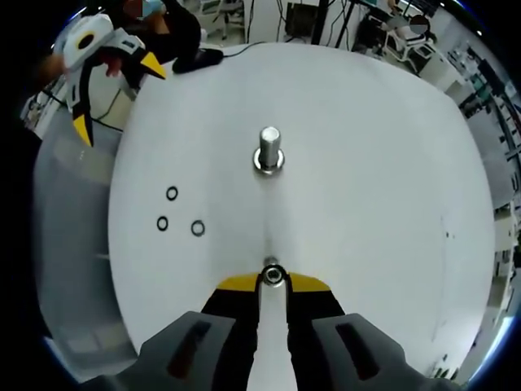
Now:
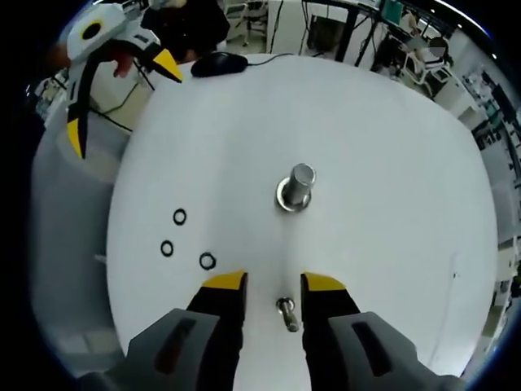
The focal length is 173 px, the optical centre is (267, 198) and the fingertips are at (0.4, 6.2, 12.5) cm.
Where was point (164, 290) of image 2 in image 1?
[163, 264]
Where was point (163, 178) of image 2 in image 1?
[155, 163]
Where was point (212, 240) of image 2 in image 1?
[202, 209]
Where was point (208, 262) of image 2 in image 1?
[199, 229]
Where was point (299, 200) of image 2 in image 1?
[274, 162]
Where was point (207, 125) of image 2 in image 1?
[191, 112]
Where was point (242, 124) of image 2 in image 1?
[221, 108]
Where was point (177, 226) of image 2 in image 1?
[170, 202]
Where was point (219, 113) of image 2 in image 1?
[200, 101]
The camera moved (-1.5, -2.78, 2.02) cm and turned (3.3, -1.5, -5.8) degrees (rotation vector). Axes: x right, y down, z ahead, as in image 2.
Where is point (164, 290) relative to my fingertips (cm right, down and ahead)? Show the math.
Same point in image 1: (163, 264)
Lens distortion: too large to triangulate
Depth by eye ≈ 15.3 cm
Right of the camera ≈ -11.8 cm
Down from the camera ≈ 10.5 cm
From the fingertips = (right, down, depth) - fingertips = (-11.8, 10.5, 15.3) - (0.4, 6.2, 12.5) = (-12.2, 4.3, 2.8) cm
Between the fingers? no
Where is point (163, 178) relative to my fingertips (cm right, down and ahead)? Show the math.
Same point in image 1: (155, 163)
Lens distortion: too large to triangulate
Depth by eye ≈ 19.3 cm
Right of the camera ≈ -13.4 cm
Down from the camera ≈ -2.6 cm
From the fingertips = (right, down, depth) - fingertips = (-13.4, -2.6, 19.3) - (0.4, 6.2, 12.5) = (-13.8, -8.8, 6.8) cm
Between the fingers? no
